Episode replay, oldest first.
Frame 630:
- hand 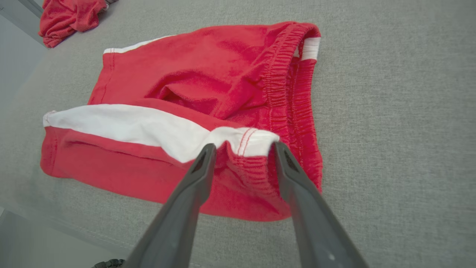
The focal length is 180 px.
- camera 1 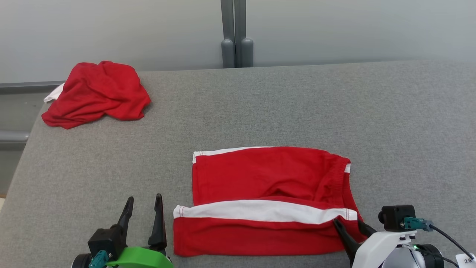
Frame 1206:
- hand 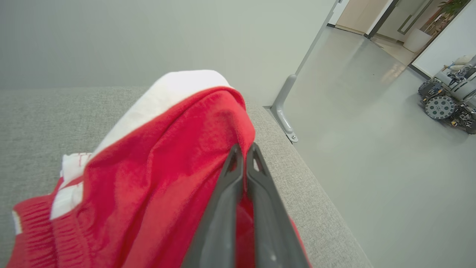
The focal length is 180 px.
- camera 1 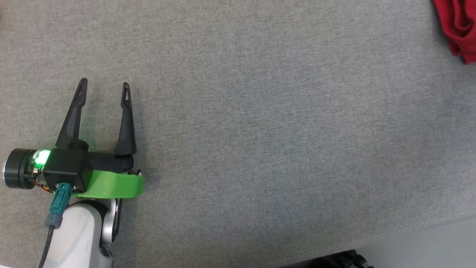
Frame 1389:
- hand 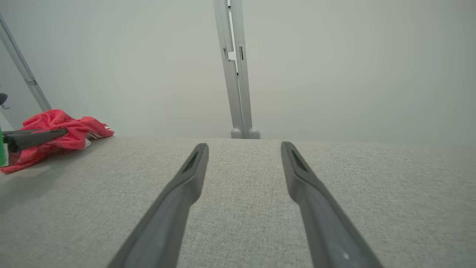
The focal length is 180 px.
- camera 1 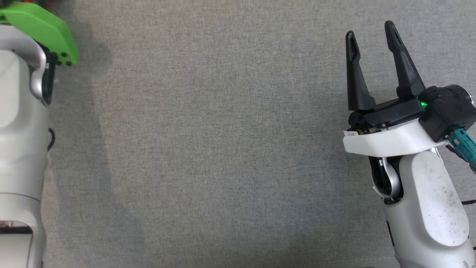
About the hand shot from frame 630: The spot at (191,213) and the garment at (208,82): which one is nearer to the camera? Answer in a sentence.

Between the spot at (191,213) and the garment at (208,82), the one more in the foreground is the spot at (191,213).

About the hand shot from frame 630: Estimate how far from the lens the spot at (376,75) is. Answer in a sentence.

In camera coordinates, the spot at (376,75) has a depth of 15.9 centimeters.

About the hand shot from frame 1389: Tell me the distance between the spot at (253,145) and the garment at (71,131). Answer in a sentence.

From the spot at (253,145) to the garment at (71,131) it is 34.4 centimeters.

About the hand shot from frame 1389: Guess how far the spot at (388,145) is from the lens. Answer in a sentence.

The distance between the lens and the spot at (388,145) is 26.7 centimeters.

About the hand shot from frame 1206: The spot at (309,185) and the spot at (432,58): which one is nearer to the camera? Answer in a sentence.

In the comparison between the spot at (309,185) and the spot at (432,58), the closer to the camera is the spot at (309,185).

